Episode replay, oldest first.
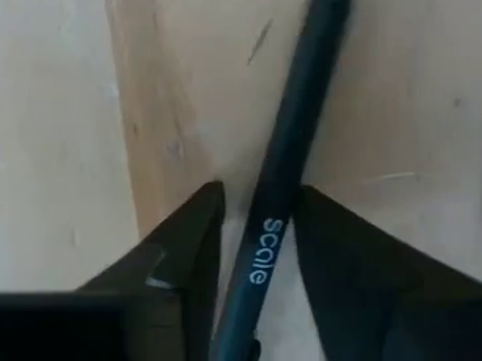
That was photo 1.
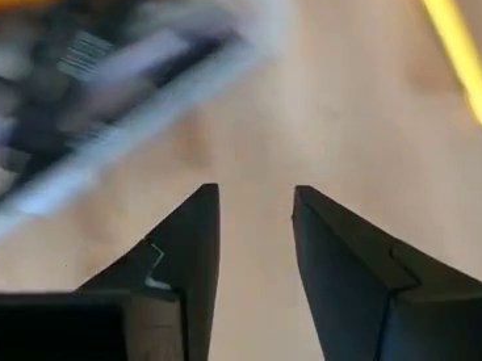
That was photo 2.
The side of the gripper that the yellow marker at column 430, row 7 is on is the right.
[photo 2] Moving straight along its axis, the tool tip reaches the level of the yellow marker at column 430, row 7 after 10.2 centimetres.
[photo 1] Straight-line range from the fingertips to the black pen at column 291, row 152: 2.1 centimetres.
